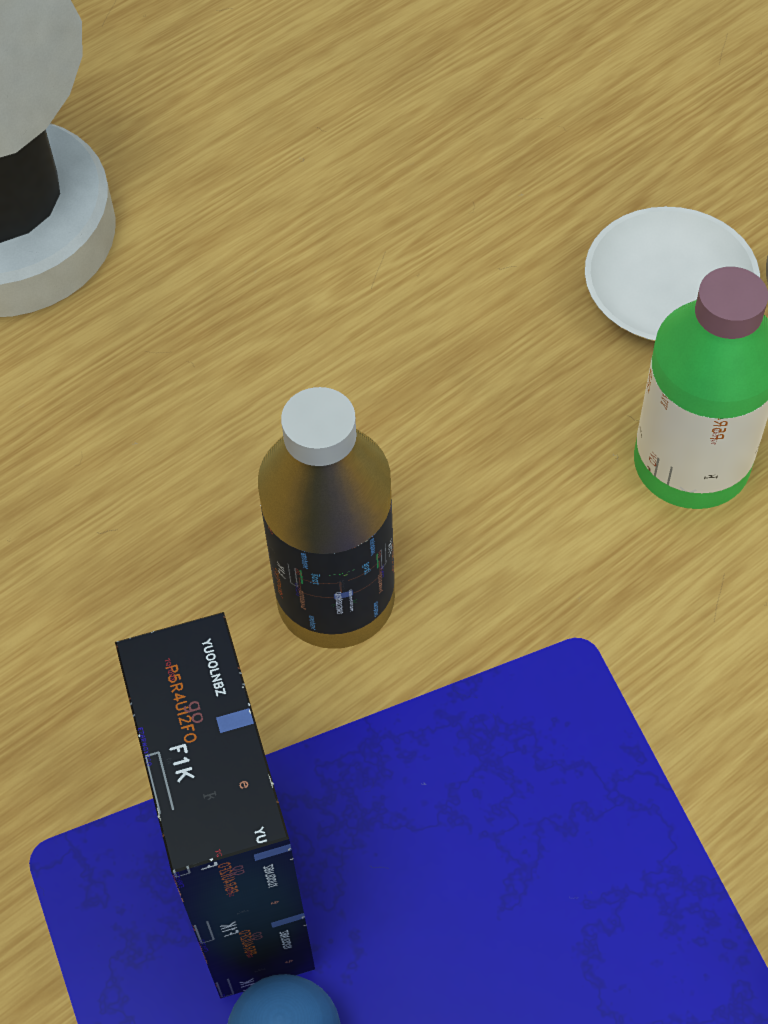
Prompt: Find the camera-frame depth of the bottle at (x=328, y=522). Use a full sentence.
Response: The distance from the camera to the bottle at (x=328, y=522) is 70.2 centimeters.

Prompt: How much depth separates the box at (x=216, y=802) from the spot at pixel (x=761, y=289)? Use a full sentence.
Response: The spot at pixel (x=761, y=289) sits deeper in the scene than the box at (x=216, y=802), by 14.7 centimeters.

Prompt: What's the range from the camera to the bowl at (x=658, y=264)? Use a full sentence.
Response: The estimated depth of the bowl at (x=658, y=264) from the camera is 90.7 centimeters.

